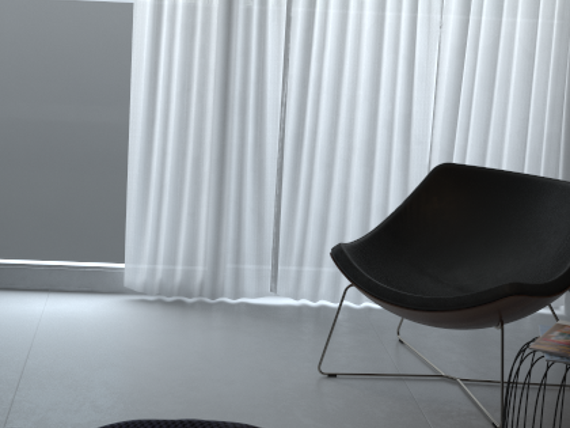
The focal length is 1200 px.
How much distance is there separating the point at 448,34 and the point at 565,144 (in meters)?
0.67

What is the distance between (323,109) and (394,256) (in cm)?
85

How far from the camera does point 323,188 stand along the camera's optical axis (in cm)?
488

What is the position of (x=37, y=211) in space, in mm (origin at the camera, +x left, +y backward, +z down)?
(1026, -4914, -11)

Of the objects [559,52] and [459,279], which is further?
[559,52]

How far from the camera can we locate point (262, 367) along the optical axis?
4.17m

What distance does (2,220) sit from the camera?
4905 millimetres

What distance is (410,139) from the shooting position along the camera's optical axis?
4867 mm

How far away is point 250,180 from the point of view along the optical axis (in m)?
4.86

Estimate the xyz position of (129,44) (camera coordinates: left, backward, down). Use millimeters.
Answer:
(629, -4809, -687)

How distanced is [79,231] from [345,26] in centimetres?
138

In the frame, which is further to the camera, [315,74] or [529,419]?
[315,74]

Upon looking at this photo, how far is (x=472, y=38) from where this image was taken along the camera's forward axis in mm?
4833

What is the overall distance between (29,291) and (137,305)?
0.47 meters

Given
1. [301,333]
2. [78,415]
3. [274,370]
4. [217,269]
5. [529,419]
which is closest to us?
[78,415]

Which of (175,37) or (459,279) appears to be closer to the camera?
(459,279)

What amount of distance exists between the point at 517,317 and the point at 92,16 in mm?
2099

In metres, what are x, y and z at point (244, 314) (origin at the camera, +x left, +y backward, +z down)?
(0.16, -4.78, 0.40)

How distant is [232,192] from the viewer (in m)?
4.87

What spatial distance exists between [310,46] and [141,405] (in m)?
1.67

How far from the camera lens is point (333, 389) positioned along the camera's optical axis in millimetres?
4006

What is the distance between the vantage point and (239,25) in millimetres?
4747

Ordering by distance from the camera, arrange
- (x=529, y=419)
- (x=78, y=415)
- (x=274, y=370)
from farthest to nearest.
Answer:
(x=274, y=370)
(x=529, y=419)
(x=78, y=415)
